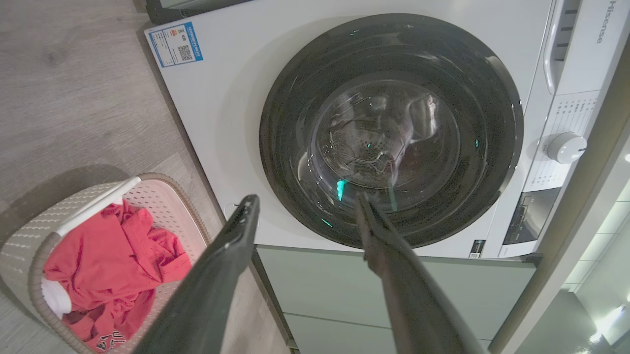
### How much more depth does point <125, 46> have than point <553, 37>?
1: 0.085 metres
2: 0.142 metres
2

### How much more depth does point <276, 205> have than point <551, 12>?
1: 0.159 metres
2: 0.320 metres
2

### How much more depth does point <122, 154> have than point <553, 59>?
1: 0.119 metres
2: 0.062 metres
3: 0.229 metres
1

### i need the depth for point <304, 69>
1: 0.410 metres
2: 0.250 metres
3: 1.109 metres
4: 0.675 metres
1

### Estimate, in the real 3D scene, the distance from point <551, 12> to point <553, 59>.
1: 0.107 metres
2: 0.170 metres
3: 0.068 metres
3

